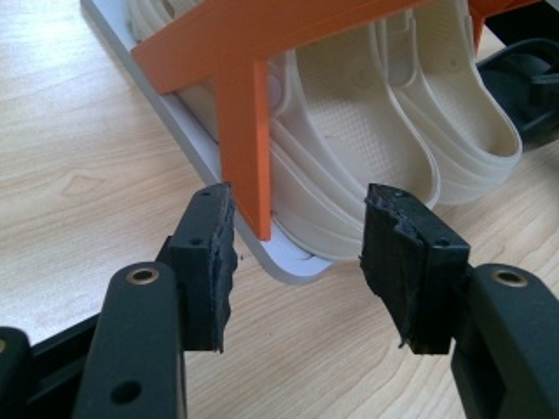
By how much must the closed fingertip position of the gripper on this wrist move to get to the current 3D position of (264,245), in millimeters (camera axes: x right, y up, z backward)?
(-13, -17, -90)

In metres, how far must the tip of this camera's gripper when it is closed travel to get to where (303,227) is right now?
0.088

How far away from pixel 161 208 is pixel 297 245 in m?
0.077

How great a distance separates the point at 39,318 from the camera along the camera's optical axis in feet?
0.498

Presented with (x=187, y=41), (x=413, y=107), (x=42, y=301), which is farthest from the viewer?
(x=413, y=107)

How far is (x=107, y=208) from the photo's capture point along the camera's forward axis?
18.8cm

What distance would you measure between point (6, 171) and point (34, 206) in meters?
0.023

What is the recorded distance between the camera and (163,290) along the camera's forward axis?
0.224 ft

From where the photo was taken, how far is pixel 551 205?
1.224 feet

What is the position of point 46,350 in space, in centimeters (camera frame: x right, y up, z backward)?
(-4.0, -2.4, -6.3)

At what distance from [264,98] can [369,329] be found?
13.9 centimetres

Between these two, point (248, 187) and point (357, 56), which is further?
point (357, 56)

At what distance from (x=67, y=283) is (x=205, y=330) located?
4.48 inches

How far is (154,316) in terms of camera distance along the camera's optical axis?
6.2cm

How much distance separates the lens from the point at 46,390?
2.32 inches

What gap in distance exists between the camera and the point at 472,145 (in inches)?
9.32

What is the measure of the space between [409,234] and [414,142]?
0.487 ft

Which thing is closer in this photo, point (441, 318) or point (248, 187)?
point (441, 318)

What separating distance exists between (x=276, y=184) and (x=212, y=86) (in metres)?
0.064

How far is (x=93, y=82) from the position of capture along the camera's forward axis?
22.4 centimetres

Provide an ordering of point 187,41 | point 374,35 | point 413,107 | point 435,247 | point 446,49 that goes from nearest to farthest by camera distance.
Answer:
point 435,247 → point 187,41 → point 374,35 → point 413,107 → point 446,49

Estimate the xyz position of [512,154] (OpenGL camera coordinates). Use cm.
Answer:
(15.4, 3.7, -25.7)

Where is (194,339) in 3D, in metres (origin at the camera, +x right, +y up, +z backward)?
(-0.018, -0.028, -0.081)

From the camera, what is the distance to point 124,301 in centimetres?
6.5

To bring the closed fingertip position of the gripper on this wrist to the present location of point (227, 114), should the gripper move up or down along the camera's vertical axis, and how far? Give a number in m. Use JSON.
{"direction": "up", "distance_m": 0.048}

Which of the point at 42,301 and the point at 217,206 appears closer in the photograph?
the point at 217,206

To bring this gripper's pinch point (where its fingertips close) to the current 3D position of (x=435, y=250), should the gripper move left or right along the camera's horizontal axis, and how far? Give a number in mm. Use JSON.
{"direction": "right", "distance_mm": 26}
